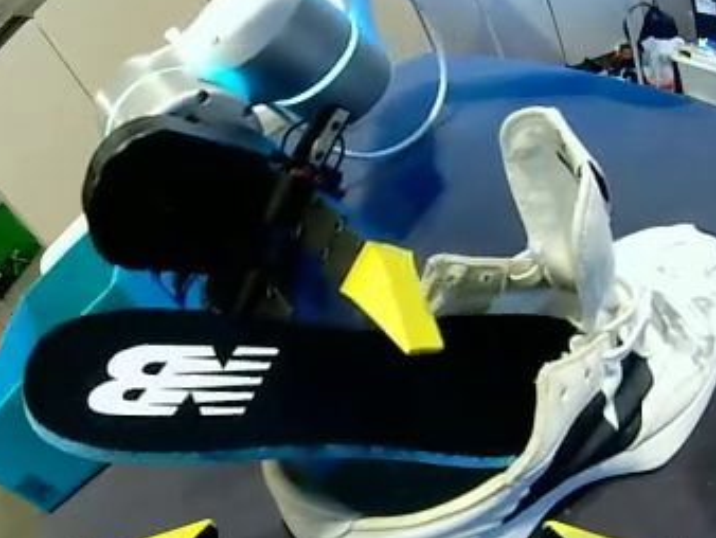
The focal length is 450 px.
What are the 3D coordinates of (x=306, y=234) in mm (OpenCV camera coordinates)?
(-22, -15, 187)

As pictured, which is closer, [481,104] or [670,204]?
[670,204]

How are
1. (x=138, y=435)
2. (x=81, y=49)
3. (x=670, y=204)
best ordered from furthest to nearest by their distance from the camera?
(x=81, y=49) > (x=670, y=204) > (x=138, y=435)

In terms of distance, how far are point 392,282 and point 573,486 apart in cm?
13.7

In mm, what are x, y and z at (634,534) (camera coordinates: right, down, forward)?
(139, 125, 162)

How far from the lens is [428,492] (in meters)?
0.157

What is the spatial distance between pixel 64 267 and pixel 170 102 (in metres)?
0.544

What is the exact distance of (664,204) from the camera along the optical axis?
31.9cm

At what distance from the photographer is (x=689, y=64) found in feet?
5.485

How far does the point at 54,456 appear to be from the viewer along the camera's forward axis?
36.4cm

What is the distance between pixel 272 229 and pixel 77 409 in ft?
0.392

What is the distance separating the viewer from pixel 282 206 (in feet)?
0.632

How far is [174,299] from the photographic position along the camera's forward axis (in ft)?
1.456

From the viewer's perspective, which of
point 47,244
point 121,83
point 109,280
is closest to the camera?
point 121,83

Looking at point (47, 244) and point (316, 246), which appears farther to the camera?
point (47, 244)

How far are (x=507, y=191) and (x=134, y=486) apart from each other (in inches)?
18.23

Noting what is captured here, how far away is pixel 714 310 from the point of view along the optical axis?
0.180 metres

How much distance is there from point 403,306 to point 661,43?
8.821 feet

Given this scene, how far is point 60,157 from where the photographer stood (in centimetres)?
207.0

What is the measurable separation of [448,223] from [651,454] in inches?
11.46

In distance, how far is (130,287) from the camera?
1.161 ft

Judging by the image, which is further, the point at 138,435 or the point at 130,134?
the point at 130,134

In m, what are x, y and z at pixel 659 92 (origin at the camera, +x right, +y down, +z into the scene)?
(0.383, -0.257, 0.461)
